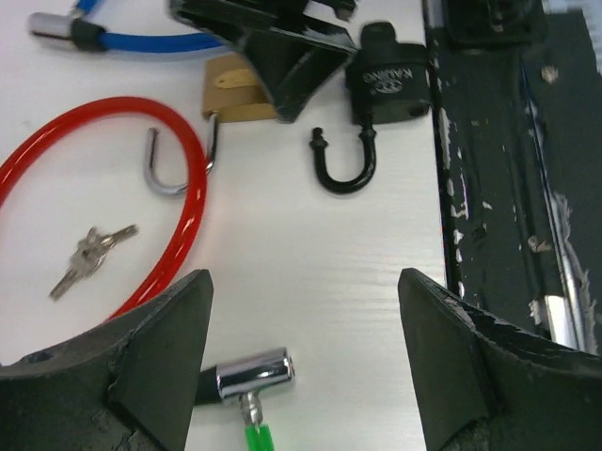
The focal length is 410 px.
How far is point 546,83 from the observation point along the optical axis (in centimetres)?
27.8

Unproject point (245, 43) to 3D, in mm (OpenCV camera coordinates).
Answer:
(-29, -95, 212)

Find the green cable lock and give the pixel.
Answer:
(256, 375)

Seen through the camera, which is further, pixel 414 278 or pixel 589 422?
pixel 414 278

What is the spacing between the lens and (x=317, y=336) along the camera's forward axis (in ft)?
0.778

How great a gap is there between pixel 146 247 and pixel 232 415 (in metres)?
0.121

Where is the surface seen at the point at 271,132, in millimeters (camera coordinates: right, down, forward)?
(-21, -67, 293)

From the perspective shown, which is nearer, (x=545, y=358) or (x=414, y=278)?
(x=545, y=358)

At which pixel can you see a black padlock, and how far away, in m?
(386, 80), 0.268 m

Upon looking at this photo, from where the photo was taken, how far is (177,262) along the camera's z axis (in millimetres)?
252

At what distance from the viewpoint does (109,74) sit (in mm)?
334

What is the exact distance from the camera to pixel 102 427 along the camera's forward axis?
7.0cm

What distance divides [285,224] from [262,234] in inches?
0.63

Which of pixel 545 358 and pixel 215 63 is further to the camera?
pixel 215 63

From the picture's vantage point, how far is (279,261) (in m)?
0.257

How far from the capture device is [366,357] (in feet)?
0.755

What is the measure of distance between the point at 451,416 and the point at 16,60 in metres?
0.425

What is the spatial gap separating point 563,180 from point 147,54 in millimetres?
325

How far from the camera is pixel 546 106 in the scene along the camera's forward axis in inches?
10.69
